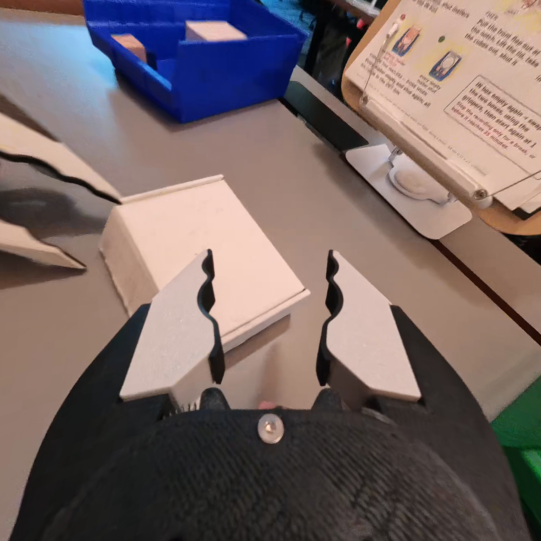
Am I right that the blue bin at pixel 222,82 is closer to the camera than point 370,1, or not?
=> Yes.
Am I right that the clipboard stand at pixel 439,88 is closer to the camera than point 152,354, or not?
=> No.
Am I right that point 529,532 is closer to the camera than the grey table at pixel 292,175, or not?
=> Yes.
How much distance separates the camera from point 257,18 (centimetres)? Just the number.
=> 44.8
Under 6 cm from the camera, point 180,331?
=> No.
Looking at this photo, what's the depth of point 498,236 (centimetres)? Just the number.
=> 41.3
